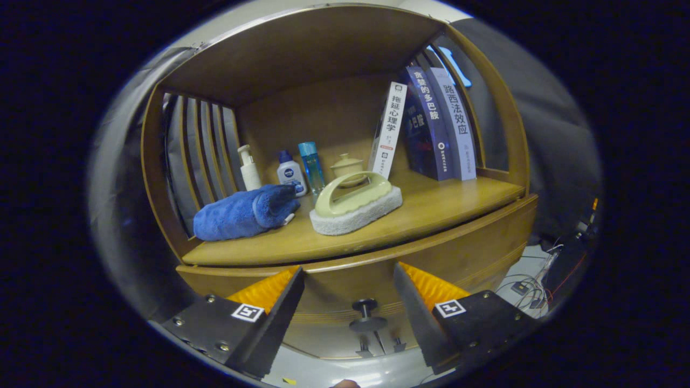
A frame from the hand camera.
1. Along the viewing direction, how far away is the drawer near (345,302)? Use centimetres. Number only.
14.8
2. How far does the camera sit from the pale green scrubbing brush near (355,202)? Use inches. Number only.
7.9
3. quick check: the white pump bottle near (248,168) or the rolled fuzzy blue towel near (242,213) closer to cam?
rolled fuzzy blue towel
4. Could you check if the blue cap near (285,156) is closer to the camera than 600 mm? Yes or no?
Yes.
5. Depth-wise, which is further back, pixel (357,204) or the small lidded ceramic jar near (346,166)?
small lidded ceramic jar near (346,166)
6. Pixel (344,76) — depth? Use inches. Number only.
15.5
